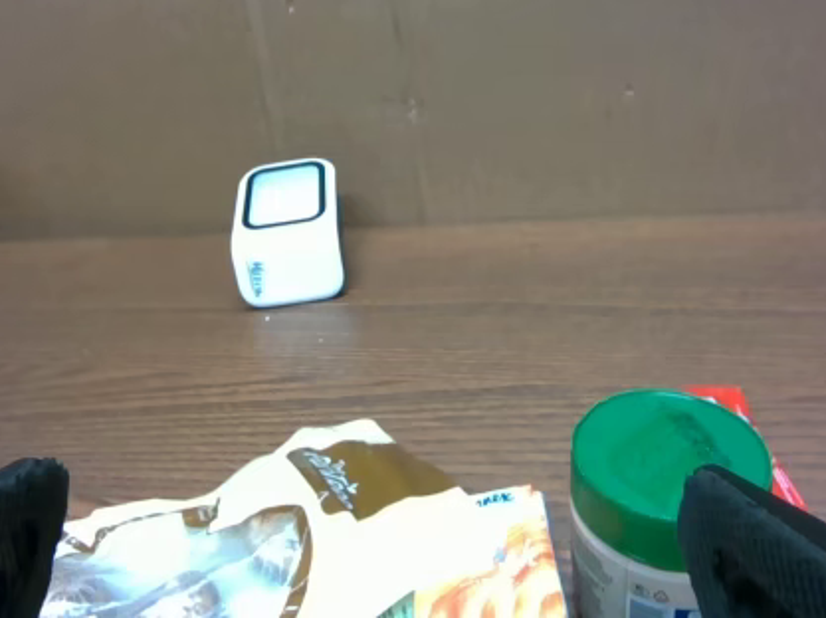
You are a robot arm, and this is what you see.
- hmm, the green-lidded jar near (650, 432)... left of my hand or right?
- I'd say right.
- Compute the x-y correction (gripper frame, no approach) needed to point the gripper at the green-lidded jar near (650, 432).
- Shift 9.8 centimeters right and 8.0 centimeters down.
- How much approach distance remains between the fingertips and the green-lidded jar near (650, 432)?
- 11.1 centimeters or so.
